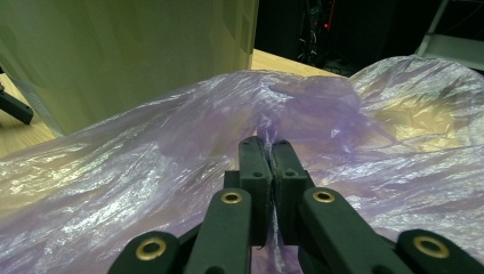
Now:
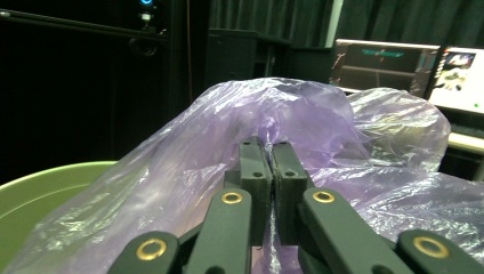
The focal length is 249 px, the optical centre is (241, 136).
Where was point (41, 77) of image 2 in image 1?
out of view
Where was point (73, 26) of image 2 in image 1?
out of view
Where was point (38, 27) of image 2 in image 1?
out of view
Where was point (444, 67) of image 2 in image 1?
out of view
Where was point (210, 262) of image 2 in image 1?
on the gripper
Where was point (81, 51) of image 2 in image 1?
out of view
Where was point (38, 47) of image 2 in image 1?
out of view
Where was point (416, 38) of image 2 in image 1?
out of view
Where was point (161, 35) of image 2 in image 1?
out of view
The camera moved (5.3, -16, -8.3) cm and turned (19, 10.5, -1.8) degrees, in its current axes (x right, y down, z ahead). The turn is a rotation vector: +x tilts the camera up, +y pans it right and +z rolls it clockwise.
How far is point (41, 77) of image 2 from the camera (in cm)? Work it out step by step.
Match in image 1: out of view, so can't triangulate
Depth ≈ 112.8 cm
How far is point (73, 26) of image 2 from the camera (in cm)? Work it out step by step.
Match in image 1: out of view, so can't triangulate
Depth ≈ 107.7 cm
